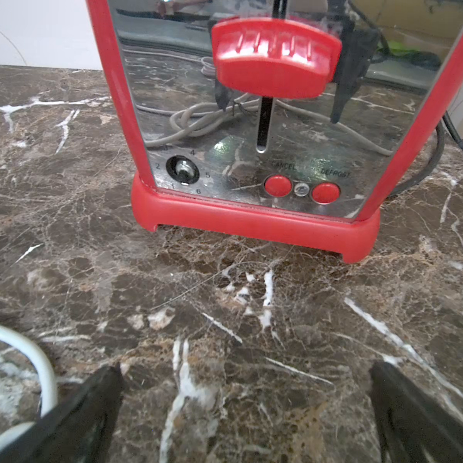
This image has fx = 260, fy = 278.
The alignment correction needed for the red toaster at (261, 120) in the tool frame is 0.6 centimeters right and 7.6 centimeters up.
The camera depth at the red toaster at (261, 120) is 12.3 centimeters.
